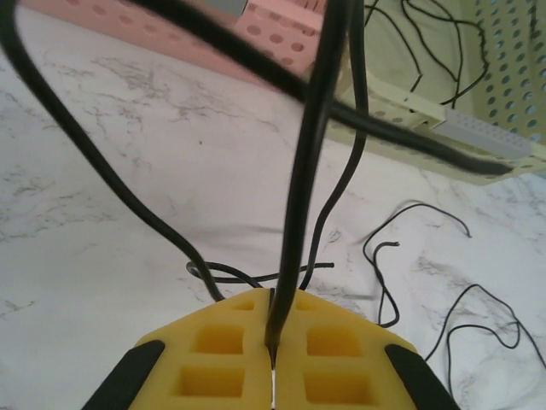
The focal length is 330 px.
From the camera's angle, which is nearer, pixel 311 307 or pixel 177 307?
pixel 311 307

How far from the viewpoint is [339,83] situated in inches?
8.26

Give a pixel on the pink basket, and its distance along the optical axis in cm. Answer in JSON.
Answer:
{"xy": [273, 26], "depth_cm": 18.6}

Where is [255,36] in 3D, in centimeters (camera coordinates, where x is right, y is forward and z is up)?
(-1.0, 19.9, 10.1)

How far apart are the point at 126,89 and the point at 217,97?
0.061 m

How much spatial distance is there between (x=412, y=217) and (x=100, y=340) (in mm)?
246

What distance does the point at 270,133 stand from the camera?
0.823 ft

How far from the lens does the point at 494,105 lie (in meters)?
0.328

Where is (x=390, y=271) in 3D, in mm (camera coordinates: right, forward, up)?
(93, 260, -52)

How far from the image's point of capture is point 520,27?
1.055 ft

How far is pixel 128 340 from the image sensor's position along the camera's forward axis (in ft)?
0.594

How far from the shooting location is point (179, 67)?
23.6cm

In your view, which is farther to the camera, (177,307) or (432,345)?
(432,345)

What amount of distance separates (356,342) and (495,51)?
15.54 inches

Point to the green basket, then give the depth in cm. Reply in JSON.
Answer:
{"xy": [512, 77], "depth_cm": 31.8}

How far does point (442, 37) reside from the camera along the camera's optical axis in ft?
1.191

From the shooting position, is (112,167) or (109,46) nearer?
(112,167)

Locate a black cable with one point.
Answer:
(299, 189)

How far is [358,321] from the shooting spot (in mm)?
72

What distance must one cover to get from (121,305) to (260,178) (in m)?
0.119
